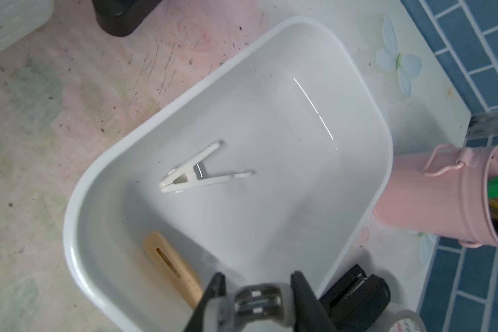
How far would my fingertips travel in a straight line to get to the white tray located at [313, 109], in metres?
approximately 0.193 m
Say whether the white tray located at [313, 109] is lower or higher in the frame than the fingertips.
higher
